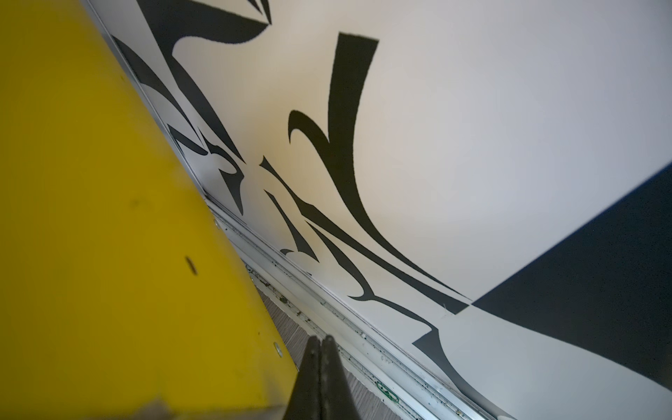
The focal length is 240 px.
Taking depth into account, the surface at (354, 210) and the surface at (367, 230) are 0.8 in apart.
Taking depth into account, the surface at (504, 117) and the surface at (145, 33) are 12.1 in apart.
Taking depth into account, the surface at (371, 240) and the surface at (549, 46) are 6.0 in apart.
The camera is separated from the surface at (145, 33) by 9.1 in.
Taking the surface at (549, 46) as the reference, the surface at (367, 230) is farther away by 5.0 in.
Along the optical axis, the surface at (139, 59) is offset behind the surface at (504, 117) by 7.6 in.
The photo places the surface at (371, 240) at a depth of 8.0 in.
